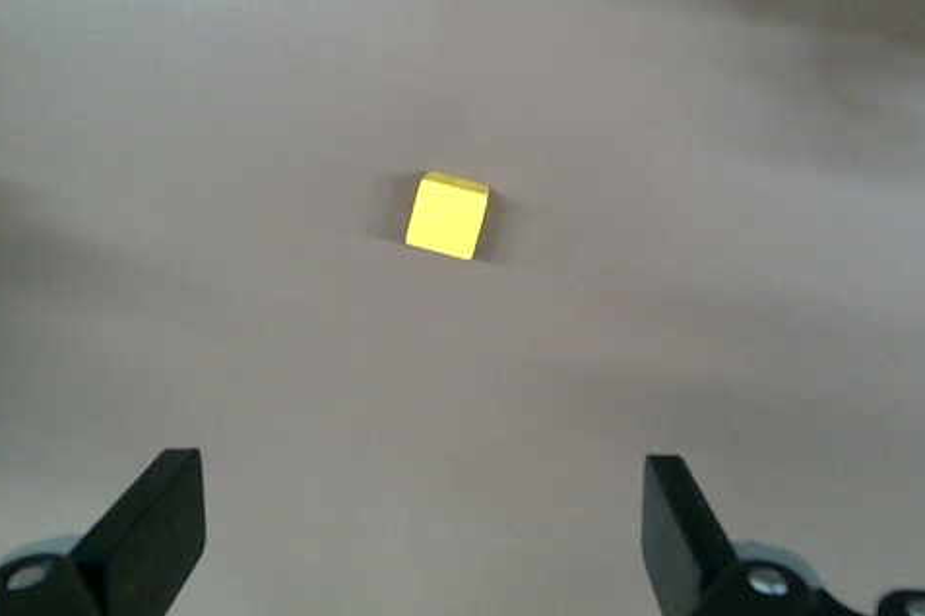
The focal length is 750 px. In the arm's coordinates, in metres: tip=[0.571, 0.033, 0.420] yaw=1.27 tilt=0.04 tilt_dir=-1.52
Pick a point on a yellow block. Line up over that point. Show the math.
Yellow block: pixel (450, 206)
Where the gripper would land: (481, 215)
Error right in the picture ≈ -0.022 m
Error up in the picture ≈ 0.006 m
Picture right, in the arm's axes = (cos(yaw), sin(yaw)) = (cos(1.27), sin(1.27)) = (0.296, 0.955)
Picture up, in the arm's axes = (-sin(yaw), cos(yaw)) = (-0.955, 0.296)
Move = error right × picture right + error up × picture up = -0.022 × (0.296, 0.955) + 0.006 × (-0.955, 0.296) = (-0.012, -0.019) m
New position = tip + move = (0.571, 0.033) + (-0.012, -0.019) = (0.559, 0.014) m
Length of the move = √((-0.012)² + (-0.019)²) = 0.022 m
Already lined up (within 0.02 m)? 0.022 ≥ 0.02, so no
